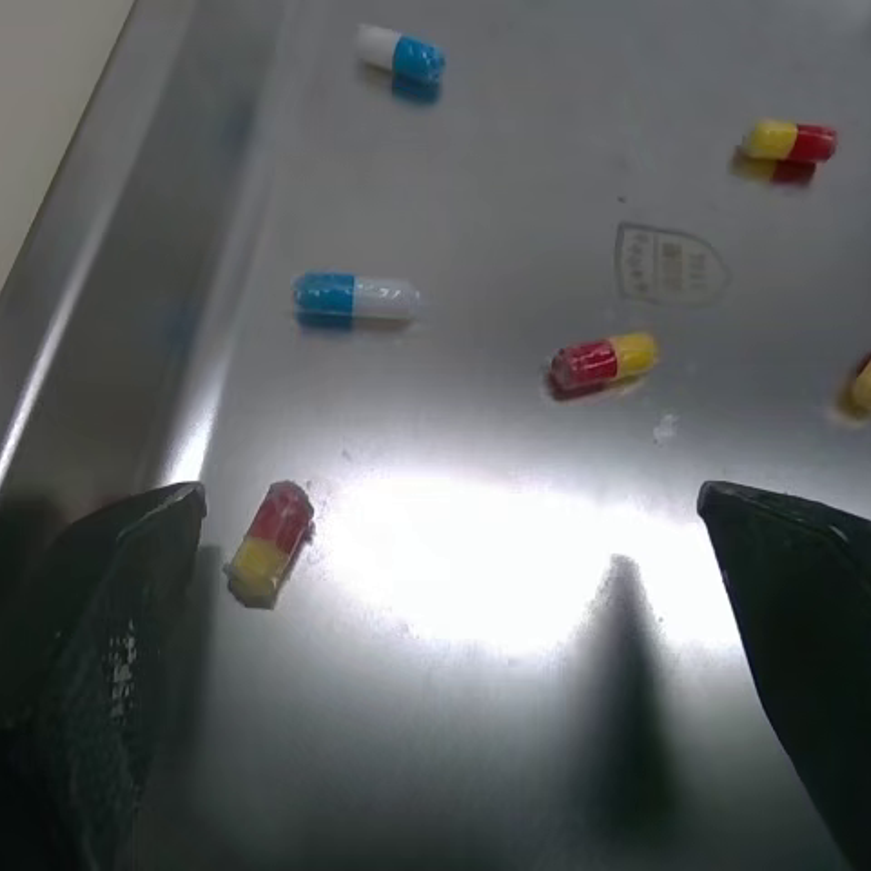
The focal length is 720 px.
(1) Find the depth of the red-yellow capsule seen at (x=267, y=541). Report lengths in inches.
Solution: Roughly 4.2 inches from the viewpoint.
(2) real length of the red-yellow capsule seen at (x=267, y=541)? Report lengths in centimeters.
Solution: 1.9 centimeters end to end.
